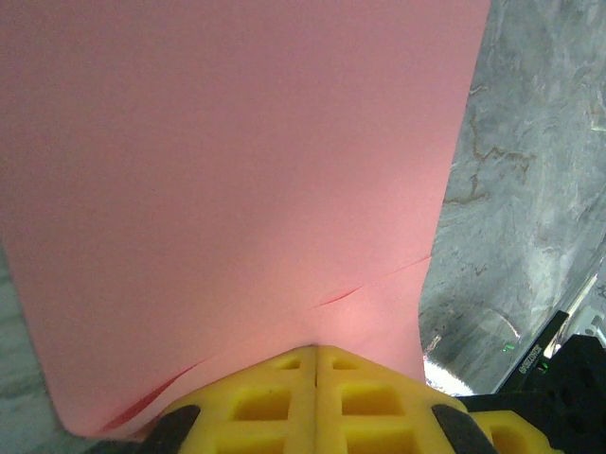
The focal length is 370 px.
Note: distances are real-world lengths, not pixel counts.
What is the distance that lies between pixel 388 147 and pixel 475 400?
103 millimetres

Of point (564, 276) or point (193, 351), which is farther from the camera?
point (564, 276)

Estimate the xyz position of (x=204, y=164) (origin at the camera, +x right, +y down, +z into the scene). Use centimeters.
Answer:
(-1.6, -1.0, 5.6)

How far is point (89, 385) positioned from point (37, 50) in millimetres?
46

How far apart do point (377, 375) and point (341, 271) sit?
0.084ft

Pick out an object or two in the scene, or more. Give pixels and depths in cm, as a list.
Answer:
- paper [238,188]: 6.2 cm

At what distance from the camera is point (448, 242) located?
0.129m

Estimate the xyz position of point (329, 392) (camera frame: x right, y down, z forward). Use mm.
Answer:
(4, 30, 68)

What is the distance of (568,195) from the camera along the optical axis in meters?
0.239

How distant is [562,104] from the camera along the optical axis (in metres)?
0.169

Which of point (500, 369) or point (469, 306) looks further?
point (500, 369)

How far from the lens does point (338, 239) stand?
86 millimetres

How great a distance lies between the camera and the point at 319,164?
0.074 metres

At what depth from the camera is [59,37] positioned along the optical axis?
39mm

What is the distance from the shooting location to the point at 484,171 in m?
0.131

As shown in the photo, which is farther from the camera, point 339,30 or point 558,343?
point 558,343

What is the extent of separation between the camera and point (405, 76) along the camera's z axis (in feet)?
0.272
